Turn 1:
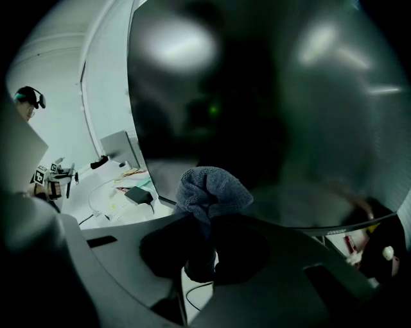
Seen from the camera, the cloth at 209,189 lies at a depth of 9.5 centimeters.
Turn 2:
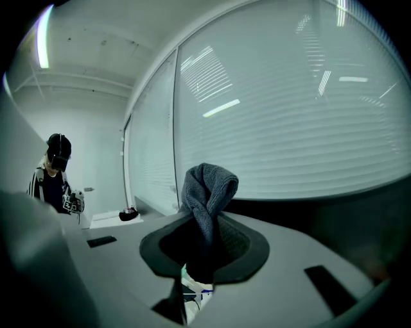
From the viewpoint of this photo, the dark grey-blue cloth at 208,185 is 9.8 centimeters away.
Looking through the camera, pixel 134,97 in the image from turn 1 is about 9.8 centimeters away.
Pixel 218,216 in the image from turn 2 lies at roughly 8.9 centimeters from the camera.
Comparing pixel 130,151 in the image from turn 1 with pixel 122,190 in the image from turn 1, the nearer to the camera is pixel 122,190 in the image from turn 1.
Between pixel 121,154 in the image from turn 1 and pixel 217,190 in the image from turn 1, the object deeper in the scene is pixel 121,154 in the image from turn 1.
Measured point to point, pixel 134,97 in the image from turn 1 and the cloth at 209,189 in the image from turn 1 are 15.2 centimeters apart.
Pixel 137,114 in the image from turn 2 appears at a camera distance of 111.6 centimeters.
